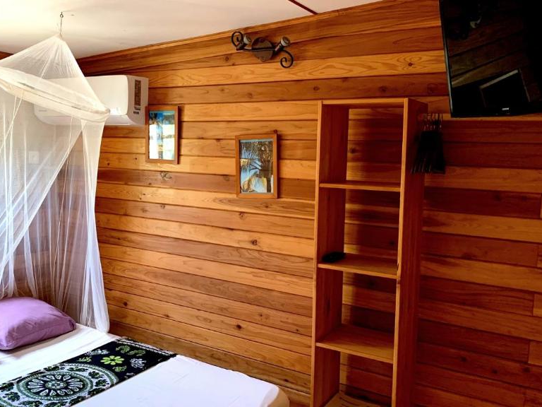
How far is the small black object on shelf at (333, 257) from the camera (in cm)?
254.3
